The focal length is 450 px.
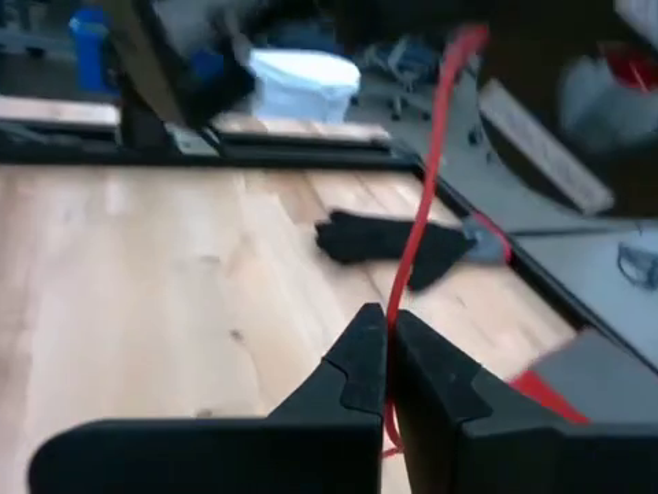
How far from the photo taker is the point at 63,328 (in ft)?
1.013

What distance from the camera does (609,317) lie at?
181.6cm

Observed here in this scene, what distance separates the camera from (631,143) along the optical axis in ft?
0.334

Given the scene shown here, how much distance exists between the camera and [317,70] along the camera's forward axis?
1644mm

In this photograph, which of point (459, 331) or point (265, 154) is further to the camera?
point (265, 154)

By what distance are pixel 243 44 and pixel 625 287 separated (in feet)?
7.916

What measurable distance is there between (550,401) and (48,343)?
33.1 cm

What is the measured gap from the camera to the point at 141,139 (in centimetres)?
49.9

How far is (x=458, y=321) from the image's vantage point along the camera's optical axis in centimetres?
40.0

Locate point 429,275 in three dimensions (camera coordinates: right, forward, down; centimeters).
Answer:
(10.0, 43.7, 2.8)

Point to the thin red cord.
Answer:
[418, 225]

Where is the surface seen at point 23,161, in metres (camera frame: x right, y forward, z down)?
(-0.311, 0.460, -0.087)

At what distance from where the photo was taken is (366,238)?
1.488 feet

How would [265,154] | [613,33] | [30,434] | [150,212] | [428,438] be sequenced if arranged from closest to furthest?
[428,438] < [613,33] < [30,434] < [150,212] < [265,154]

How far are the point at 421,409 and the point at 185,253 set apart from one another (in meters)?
0.359

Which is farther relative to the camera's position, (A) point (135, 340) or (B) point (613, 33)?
(A) point (135, 340)

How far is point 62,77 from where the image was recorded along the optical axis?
2315 mm

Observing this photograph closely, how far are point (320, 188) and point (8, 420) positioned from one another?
15.33 inches
